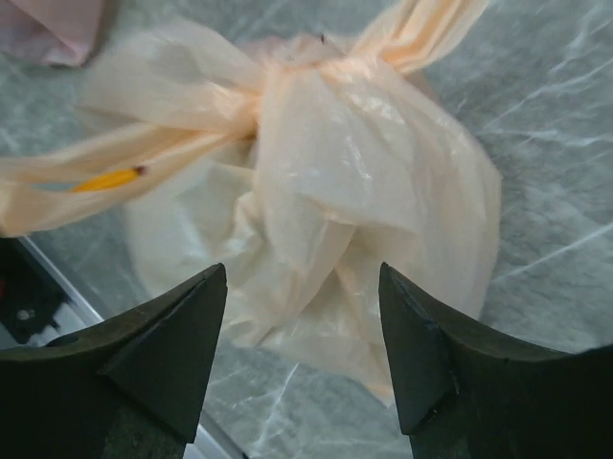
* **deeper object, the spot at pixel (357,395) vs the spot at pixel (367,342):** spot at pixel (357,395)
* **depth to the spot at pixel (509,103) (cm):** 27.5
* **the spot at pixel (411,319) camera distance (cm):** 9.8
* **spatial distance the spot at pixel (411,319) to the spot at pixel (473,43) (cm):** 26.5
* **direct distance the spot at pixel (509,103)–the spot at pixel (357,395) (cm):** 24.9
